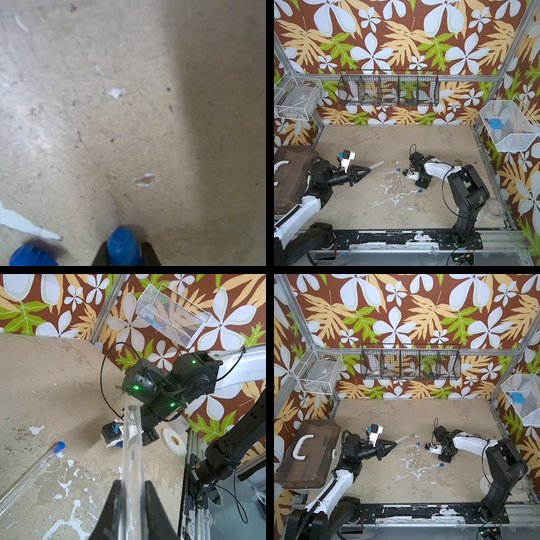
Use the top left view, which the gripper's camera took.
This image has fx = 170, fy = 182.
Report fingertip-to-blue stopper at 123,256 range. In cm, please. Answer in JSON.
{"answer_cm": 1.6}
